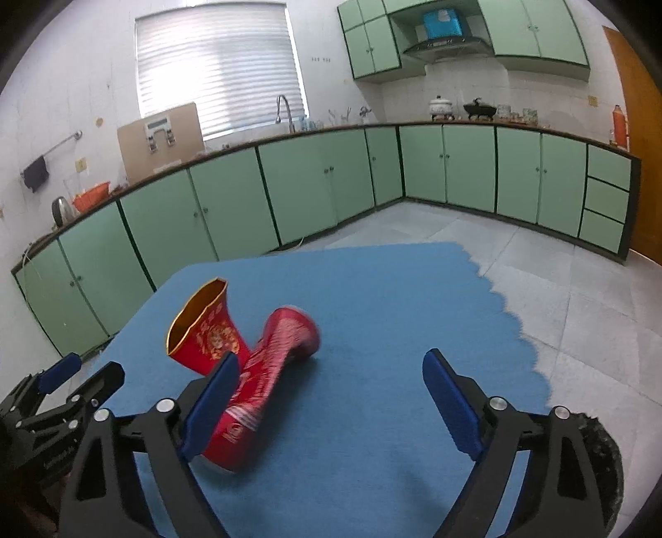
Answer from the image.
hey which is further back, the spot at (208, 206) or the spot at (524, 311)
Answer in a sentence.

That's the spot at (208, 206).

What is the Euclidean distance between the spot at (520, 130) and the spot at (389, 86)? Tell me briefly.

Roughly 68.5 inches.

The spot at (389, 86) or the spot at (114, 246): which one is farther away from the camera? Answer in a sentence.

The spot at (389, 86) is the more distant one.

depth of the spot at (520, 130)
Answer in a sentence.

That's 45.3 inches.

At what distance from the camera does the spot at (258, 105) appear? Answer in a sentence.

It's roughly 65.8 inches from the lens.

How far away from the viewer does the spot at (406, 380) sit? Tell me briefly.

Somewhere near 7.4 inches.

